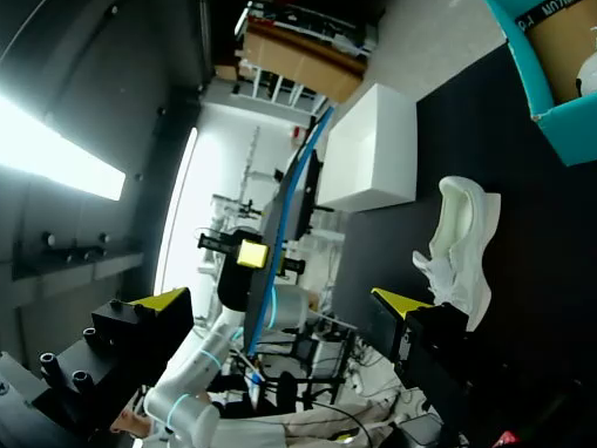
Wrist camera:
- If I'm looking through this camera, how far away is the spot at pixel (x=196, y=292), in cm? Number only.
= 466.1
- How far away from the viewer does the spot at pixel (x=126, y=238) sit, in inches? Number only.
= 161.3
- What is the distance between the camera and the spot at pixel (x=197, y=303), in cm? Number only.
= 465.9
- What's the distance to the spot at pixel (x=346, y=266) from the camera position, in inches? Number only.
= 34.9
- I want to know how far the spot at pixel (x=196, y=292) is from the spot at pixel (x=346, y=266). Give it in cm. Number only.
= 457.2
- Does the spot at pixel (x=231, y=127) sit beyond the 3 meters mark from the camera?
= yep
